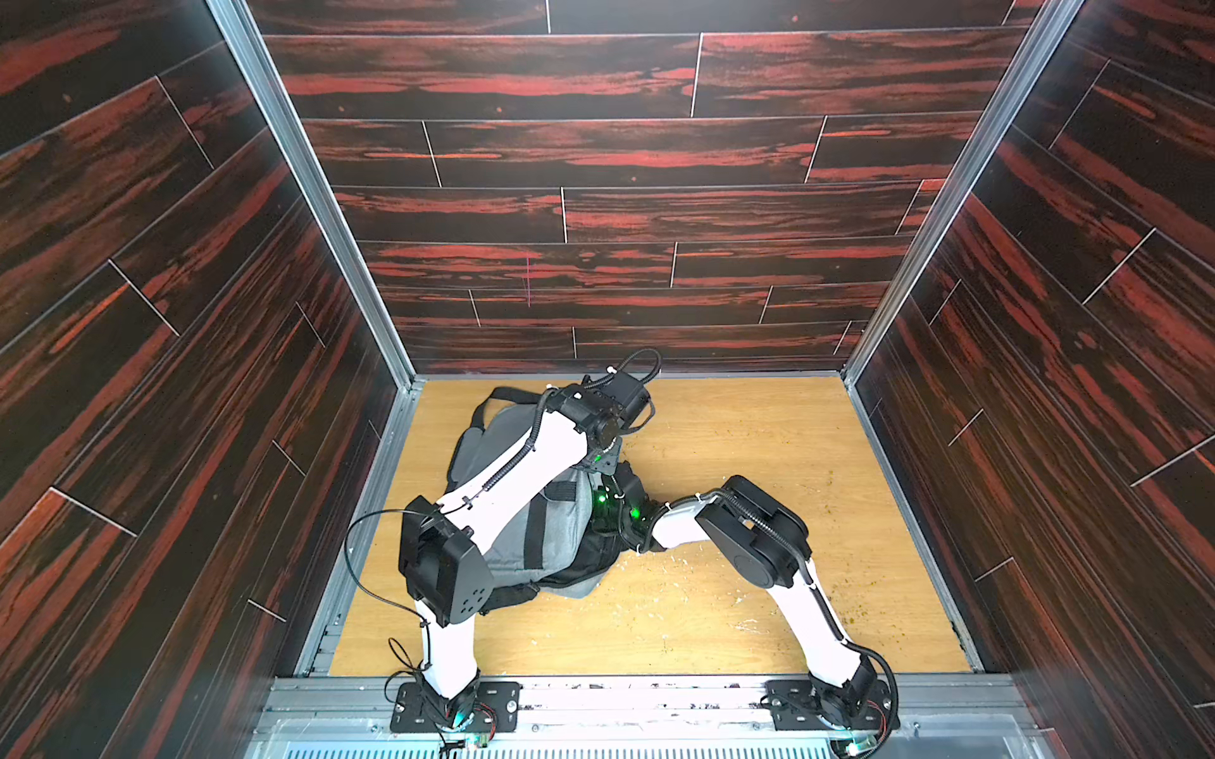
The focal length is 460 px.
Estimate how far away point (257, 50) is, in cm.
70.0
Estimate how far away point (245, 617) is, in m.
0.712
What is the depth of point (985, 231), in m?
0.817
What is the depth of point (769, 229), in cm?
93.7
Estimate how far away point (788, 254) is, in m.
0.978
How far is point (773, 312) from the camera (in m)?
1.094
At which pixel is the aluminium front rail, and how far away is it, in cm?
(647, 718), 73.9 cm
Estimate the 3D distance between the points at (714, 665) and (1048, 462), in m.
0.606
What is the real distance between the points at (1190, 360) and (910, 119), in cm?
53.4
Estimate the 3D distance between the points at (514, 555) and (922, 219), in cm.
102.8
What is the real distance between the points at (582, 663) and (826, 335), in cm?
94.1
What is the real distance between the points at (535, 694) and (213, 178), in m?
0.923
